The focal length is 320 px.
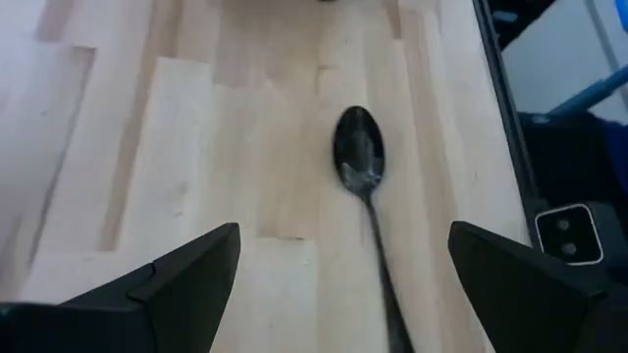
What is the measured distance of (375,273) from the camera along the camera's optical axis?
231 mm

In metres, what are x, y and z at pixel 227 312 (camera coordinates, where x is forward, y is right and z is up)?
(0.202, -0.057, -0.085)

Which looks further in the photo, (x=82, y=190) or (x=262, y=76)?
(x=262, y=76)

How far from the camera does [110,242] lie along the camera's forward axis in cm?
20.1

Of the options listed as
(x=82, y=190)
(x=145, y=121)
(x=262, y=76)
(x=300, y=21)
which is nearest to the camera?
(x=82, y=190)

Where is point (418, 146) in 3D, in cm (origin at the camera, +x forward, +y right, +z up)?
(27.9, 8.9, 2.9)

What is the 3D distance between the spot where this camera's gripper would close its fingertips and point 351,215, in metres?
0.135

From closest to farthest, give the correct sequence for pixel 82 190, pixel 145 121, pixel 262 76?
pixel 82 190, pixel 145 121, pixel 262 76

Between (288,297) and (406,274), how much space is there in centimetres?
8.9

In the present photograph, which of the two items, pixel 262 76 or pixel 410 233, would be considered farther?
pixel 262 76

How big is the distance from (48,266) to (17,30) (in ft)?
0.598

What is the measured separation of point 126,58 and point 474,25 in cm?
35.3

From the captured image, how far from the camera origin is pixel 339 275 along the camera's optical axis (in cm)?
22.5

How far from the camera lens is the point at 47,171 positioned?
208mm

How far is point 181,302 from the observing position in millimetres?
71

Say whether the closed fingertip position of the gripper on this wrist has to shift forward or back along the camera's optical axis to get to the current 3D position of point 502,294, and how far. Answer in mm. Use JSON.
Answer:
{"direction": "back", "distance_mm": 29}

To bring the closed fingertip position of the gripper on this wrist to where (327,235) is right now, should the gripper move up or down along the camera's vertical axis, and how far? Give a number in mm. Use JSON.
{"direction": "down", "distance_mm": 22}

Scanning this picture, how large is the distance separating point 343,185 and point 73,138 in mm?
196

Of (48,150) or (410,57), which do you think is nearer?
(48,150)

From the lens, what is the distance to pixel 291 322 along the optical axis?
0.683 ft

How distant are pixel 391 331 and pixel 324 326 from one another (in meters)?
0.048

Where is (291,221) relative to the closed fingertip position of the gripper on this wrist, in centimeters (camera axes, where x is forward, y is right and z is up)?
(12.2, -2.8, -1.1)

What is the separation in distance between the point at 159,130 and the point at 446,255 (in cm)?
23.9

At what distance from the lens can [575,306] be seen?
2.39 inches

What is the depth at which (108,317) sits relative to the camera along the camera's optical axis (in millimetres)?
50

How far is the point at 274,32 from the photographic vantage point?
11.38 inches

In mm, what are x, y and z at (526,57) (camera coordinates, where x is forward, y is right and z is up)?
(1547, 1032, 601)
